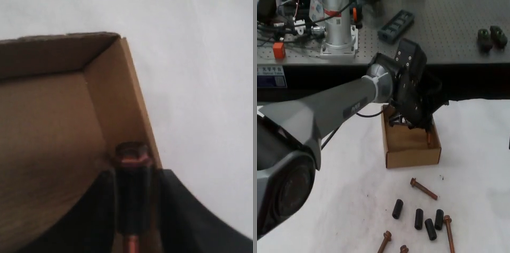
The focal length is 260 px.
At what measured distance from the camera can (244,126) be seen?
0.816ft

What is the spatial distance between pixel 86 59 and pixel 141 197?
9.3cm

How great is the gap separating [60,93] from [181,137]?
0.329 ft

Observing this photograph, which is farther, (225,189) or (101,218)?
(225,189)

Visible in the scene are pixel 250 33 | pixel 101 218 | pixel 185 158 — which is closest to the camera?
pixel 101 218

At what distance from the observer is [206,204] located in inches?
8.45

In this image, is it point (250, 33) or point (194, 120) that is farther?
point (250, 33)

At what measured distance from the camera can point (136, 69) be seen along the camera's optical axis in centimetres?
20.0

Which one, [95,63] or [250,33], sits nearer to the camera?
[95,63]

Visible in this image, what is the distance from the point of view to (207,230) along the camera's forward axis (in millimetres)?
71

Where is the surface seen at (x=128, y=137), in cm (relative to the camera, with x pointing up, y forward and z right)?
(-0.7, 15.5, 0.1)

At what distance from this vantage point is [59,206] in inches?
6.33

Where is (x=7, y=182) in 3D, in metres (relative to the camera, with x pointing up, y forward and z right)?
(-0.031, 0.149, -0.065)

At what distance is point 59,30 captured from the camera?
0.175 meters

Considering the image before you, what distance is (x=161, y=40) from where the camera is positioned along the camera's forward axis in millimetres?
216

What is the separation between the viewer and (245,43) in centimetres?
26.6

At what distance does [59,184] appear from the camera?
162 mm

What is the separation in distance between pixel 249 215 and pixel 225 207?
0.030 m

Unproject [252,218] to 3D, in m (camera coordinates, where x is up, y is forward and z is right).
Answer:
(-0.081, 0.237, 0.112)

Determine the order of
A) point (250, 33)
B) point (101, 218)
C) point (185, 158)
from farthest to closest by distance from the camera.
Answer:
1. point (250, 33)
2. point (185, 158)
3. point (101, 218)

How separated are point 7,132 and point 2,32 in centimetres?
6.0

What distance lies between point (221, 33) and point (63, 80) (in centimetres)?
16.7

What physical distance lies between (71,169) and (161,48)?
120mm
